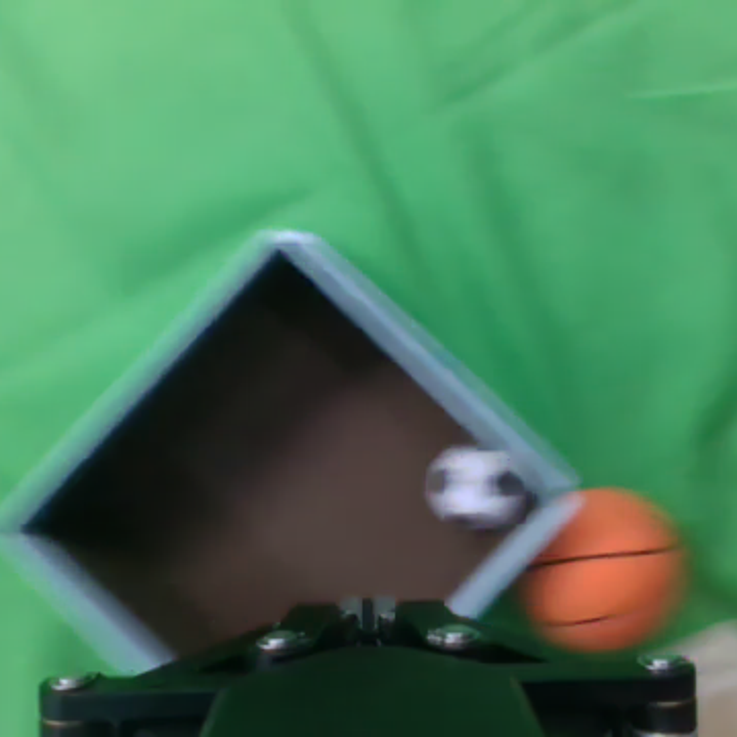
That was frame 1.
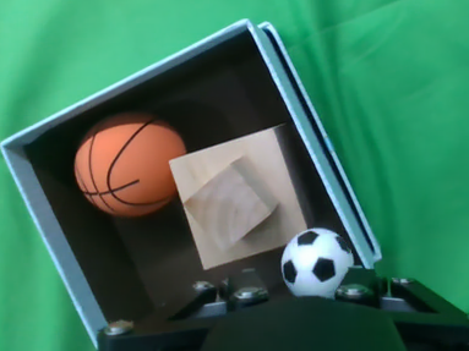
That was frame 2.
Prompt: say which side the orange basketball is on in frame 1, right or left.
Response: right

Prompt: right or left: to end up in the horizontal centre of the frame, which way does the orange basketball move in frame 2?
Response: right

